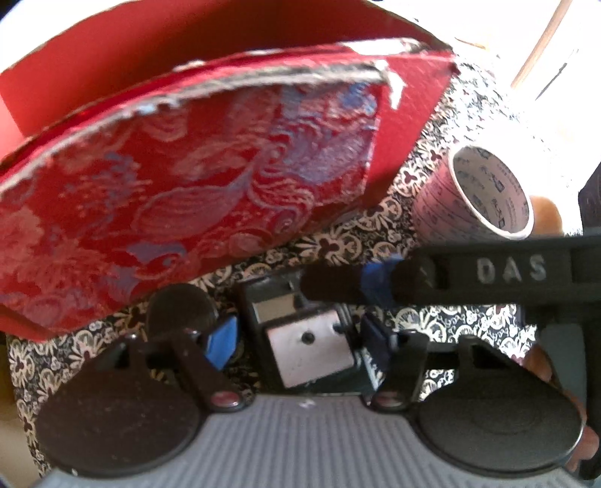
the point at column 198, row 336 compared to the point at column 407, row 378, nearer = point at column 407, row 378
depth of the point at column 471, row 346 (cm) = 8.1
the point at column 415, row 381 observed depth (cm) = 6.6
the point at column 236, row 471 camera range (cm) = 3.6
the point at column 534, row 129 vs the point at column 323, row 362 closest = point at column 323, row 362
